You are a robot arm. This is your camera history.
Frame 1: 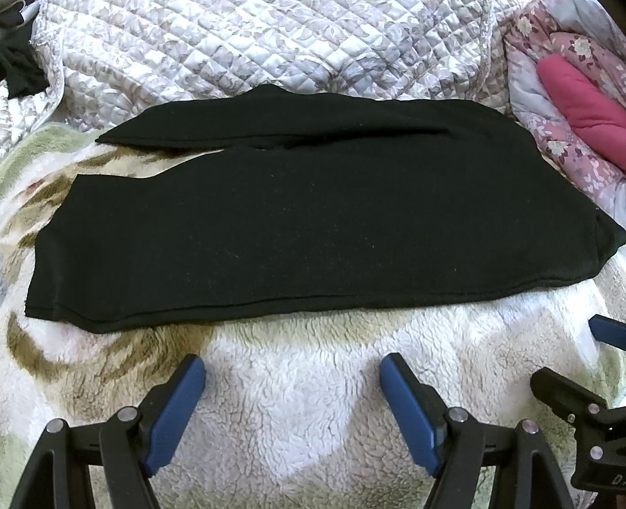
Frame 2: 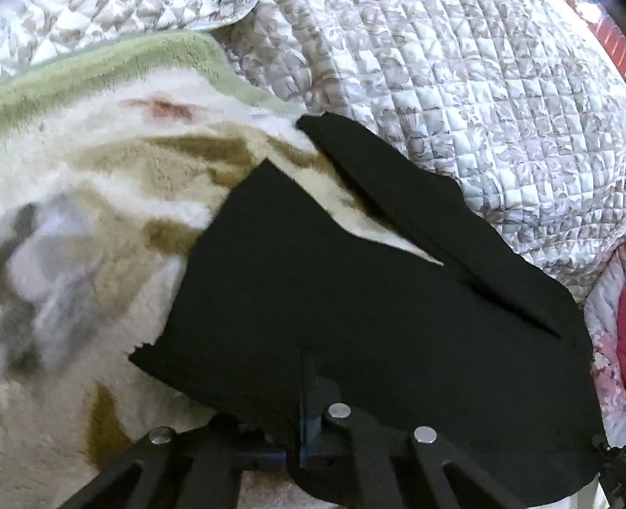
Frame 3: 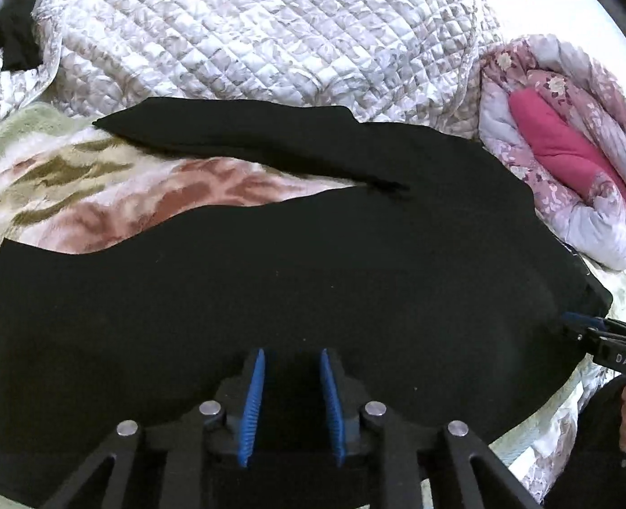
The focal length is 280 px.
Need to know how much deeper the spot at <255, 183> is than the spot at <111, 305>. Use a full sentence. The depth of the spot at <255, 183> exceeds that of the spot at <111, 305> by 111 mm.
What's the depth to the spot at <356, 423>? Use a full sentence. By my estimate, the spot at <356, 423> is 70 mm from the camera.
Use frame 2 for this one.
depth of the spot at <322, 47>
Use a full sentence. Measured from the camera, the spot at <322, 47> is 278 mm away.
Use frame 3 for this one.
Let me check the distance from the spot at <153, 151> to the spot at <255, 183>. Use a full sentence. Measured point to point, the spot at <153, 151> and the spot at <255, 183> are 128 mm apart.
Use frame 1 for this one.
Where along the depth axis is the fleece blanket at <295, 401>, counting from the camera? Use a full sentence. The fleece blanket at <295, 401> has a depth from the camera of 99 mm.
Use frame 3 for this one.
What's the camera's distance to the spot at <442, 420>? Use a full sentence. The spot at <442, 420> is at a depth of 110 mm.
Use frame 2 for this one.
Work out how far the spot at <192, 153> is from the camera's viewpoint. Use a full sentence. The estimated depth of the spot at <192, 153> from the camera is 132 mm.
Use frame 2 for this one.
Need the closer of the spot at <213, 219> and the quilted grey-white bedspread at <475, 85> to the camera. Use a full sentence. Comparing the spot at <213, 219> with the quilted grey-white bedspread at <475, 85>, the nearer to the camera is the spot at <213, 219>.
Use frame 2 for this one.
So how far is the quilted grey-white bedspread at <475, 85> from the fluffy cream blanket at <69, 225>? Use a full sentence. The Euclidean distance from the quilted grey-white bedspread at <475, 85> to the fluffy cream blanket at <69, 225> measures 457 mm.
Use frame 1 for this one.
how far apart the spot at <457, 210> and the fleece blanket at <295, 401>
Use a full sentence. Going straight from the spot at <457, 210> to the fleece blanket at <295, 401> covers 162 mm.
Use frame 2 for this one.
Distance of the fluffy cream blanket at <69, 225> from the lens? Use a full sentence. The fluffy cream blanket at <69, 225> is at a depth of 80 mm.
